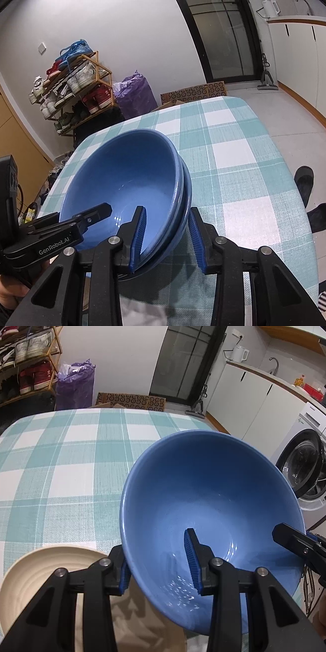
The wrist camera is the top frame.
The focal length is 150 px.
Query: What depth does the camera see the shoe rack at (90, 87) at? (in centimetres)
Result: about 88.4 cm
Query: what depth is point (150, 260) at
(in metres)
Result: about 0.097 m
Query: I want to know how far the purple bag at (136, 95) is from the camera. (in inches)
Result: about 34.2 in
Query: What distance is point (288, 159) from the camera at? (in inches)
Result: about 26.4 in
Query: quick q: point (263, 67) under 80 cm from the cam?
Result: no
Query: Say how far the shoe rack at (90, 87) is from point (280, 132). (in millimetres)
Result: about 1350 mm
